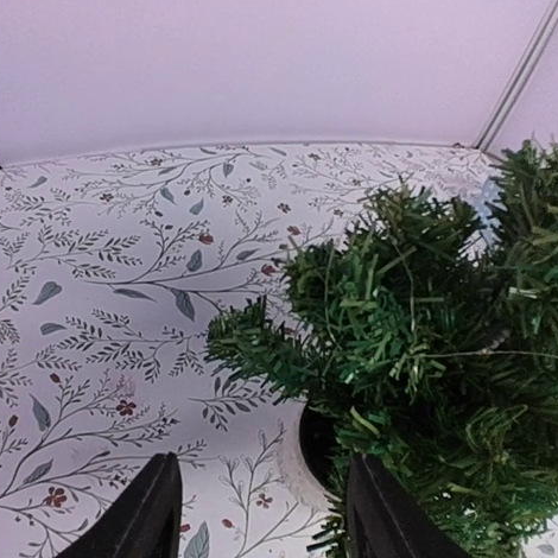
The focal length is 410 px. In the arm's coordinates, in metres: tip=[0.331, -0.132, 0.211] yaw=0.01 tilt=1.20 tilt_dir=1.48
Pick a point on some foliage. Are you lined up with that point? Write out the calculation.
Foliage: at (484, 368)
Where the gripper would land if it went straight down: (192, 532)
Error right in the image ≈ 0.095 m
Error up in the image ≈ 0.043 m
Image right, in the arm's axes = (cos(yaw), sin(yaw)) = (cos(0.01), sin(0.01)) = (1.000, 0.010)
Image up, in the arm's axes = (-sin(yaw), cos(yaw)) = (-0.010, 1.000)
Move = error right × image right + error up × image up = 0.095 × (1.000, 0.010) + 0.043 × (-0.010, 1.000) = (0.095, 0.044) m
Target = tip + move = (0.331, -0.132) + (0.095, 0.044) = (0.426, -0.088) m
Length of the move = √(0.095² + 0.044²) = 0.105 m
Lined up (within 0.02 m)? 0.105 ≥ 0.02, so no
